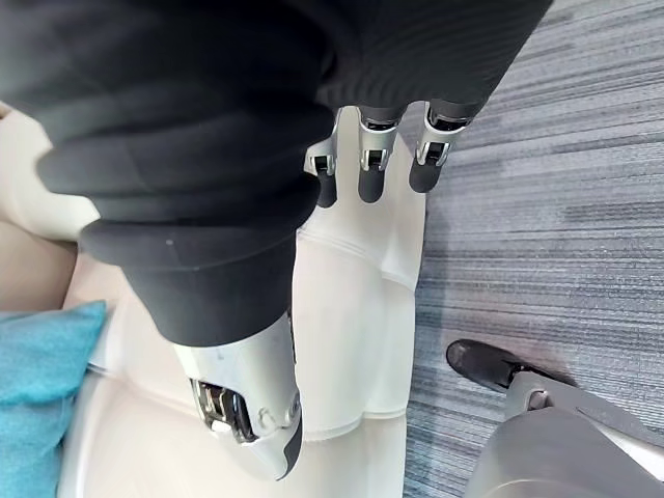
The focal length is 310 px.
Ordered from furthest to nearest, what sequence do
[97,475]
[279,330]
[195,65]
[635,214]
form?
[635,214] → [97,475] → [279,330] → [195,65]

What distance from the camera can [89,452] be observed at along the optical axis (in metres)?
0.39

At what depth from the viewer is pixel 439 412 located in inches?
22.39

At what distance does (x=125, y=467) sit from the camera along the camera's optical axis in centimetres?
35.1

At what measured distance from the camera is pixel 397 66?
0.228 ft

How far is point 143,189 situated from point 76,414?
0.53m

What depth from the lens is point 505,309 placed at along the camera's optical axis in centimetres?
55.3

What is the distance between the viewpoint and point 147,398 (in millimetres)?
363

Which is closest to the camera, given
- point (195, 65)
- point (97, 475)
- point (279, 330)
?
point (195, 65)

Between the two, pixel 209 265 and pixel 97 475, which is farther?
pixel 97 475

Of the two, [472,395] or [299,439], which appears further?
[472,395]

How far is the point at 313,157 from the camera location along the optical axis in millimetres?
150

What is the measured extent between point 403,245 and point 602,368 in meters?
0.36

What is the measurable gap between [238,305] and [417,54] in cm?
6.4

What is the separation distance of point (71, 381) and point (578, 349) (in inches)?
29.65

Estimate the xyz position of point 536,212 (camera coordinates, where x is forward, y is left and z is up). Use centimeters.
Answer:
(56.7, -38.8, 8.9)

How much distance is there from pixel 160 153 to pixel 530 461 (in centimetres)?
27.6

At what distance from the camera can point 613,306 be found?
484mm

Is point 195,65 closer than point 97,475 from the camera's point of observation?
Yes

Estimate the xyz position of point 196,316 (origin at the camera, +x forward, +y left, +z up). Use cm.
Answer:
(6.2, 2.5, -1.1)

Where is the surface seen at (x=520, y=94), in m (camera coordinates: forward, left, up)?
(0.632, -0.400, 0.337)

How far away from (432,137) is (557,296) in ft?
1.72

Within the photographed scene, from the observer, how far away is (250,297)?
63 millimetres
